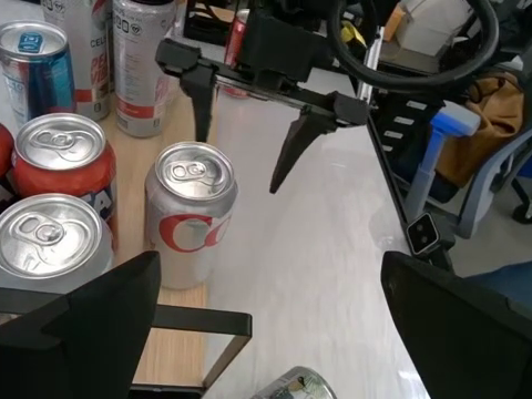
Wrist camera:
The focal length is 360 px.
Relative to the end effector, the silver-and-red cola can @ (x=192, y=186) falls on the left.
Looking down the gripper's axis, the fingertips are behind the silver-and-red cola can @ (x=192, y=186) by 12.7cm.
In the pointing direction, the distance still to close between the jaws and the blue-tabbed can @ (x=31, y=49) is 19.2cm.
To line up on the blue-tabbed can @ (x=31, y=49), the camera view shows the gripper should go up.
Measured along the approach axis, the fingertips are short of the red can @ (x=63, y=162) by 12.1cm.
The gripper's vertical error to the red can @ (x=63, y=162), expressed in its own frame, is 0.4cm up.
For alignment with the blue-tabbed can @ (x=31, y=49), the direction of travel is left.
